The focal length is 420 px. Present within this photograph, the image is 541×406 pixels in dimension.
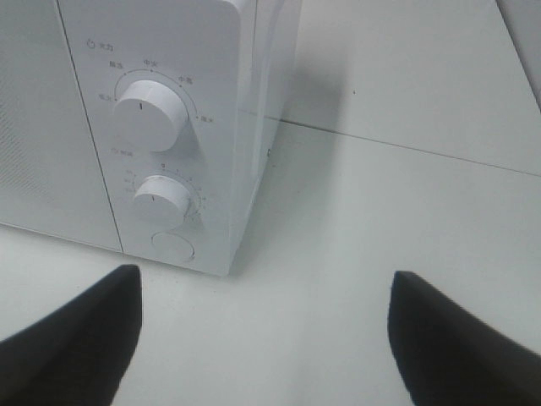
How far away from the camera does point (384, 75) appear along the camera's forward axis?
58.5 cm

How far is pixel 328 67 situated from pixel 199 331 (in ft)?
1.316

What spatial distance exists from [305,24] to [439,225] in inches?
15.42

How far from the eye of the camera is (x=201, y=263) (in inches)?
13.39

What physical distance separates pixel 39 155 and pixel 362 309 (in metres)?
0.270

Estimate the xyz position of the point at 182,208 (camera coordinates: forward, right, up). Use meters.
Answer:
(0.274, -0.058, -0.013)

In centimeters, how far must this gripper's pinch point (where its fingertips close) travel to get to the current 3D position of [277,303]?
23.9

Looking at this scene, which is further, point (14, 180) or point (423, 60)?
point (423, 60)

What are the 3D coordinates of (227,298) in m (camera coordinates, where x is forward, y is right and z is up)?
(0.351, -0.036, -0.091)

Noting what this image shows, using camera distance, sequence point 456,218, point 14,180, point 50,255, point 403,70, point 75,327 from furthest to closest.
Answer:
point 403,70
point 456,218
point 50,255
point 14,180
point 75,327

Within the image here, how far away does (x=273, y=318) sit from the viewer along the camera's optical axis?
34.2 cm

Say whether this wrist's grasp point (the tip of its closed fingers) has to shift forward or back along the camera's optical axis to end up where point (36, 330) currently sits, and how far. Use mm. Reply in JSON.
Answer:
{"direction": "back", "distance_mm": 41}

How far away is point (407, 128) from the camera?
51.5 centimetres

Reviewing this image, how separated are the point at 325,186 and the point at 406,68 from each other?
0.266m

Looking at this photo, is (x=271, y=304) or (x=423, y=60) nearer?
(x=271, y=304)

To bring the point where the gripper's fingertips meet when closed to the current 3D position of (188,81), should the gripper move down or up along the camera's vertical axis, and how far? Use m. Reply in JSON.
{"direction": "up", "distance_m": 0.087}

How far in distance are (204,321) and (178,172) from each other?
0.132 metres

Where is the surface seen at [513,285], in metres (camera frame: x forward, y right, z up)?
(0.381, 0.215, -0.087)

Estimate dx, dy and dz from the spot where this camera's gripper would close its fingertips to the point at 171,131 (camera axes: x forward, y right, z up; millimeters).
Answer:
(107, -54, 62)

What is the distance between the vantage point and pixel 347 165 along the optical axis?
46.4 cm

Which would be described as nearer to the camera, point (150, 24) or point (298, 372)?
point (150, 24)

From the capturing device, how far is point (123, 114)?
0.225 metres

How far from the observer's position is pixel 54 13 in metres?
0.208

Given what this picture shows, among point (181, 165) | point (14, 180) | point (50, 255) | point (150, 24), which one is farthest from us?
point (50, 255)

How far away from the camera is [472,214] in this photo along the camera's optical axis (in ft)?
1.418

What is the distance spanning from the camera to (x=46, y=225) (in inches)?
13.59
